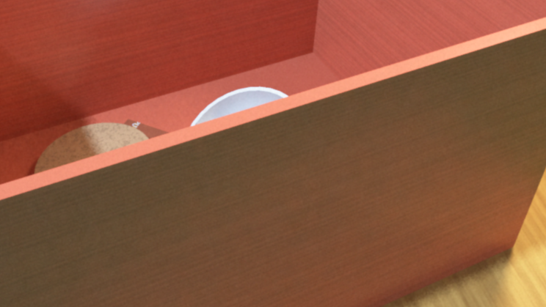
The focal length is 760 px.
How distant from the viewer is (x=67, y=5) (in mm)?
607

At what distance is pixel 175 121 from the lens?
2.266 ft

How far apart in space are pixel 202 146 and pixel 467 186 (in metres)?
0.224

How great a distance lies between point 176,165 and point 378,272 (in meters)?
0.216

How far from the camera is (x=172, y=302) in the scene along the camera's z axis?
0.424 m

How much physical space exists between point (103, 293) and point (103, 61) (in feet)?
1.037

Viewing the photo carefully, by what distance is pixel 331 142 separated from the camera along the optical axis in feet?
1.328

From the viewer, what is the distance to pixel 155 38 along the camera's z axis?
672mm

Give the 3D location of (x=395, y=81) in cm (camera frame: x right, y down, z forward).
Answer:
(6.4, -3.8, 39.9)

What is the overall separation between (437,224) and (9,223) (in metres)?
0.299

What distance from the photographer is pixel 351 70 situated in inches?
28.59

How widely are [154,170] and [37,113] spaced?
34.5 centimetres

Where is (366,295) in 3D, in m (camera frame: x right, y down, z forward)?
(0.065, 0.099, 0.535)

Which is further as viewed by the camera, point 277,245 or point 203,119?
point 203,119

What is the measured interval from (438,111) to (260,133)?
0.120 metres

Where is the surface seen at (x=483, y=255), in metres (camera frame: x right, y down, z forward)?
(0.161, 0.078, 0.589)

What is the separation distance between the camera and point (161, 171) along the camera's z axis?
1.162 feet

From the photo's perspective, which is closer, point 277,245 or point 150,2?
point 277,245

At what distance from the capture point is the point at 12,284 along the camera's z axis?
1.155 ft

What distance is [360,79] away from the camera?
1.286 ft
